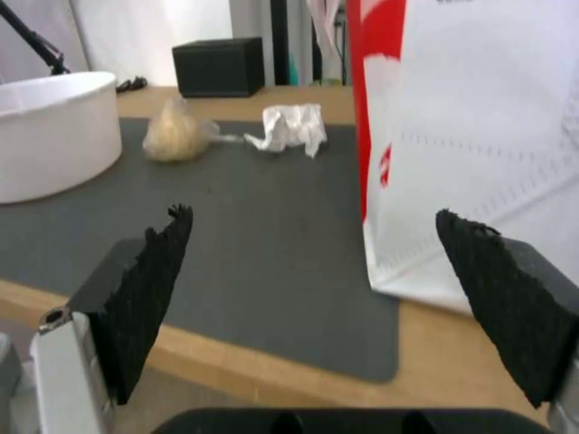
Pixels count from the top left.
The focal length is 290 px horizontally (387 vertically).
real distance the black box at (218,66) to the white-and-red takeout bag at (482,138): 67.0 cm
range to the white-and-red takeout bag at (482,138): 17.1 cm
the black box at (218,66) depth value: 72.3 cm
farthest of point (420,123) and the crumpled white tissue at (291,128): the crumpled white tissue at (291,128)
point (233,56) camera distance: 70.2 cm
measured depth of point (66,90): 50.7 cm
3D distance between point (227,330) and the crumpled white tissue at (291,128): 28.2 cm
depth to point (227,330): 22.1 cm
